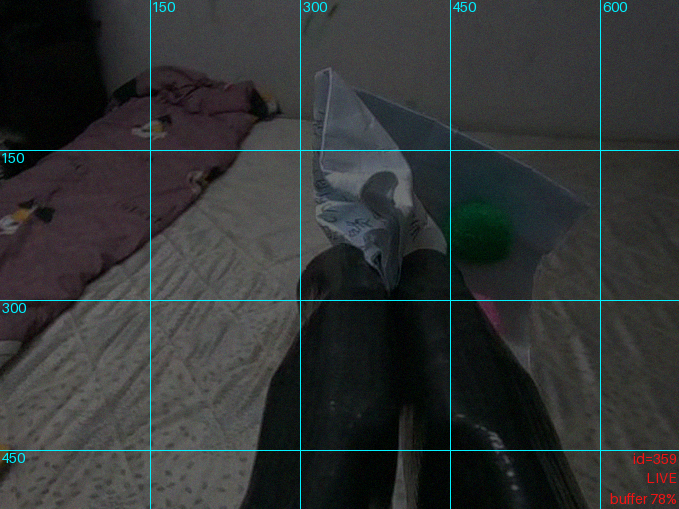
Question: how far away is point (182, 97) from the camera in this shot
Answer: 1.372 m.

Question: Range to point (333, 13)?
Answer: 1.298 m.

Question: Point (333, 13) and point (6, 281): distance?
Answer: 1.001 m.

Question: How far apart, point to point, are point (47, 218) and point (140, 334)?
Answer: 0.383 m.

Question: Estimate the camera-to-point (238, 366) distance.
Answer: 0.616 m.

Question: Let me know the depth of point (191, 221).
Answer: 0.927 m.

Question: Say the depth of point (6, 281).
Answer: 0.731 m.

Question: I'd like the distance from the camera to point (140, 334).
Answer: 0.669 m.

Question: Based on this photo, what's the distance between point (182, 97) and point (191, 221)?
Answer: 0.603 m.

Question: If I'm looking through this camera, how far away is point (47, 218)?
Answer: 0.893 m.

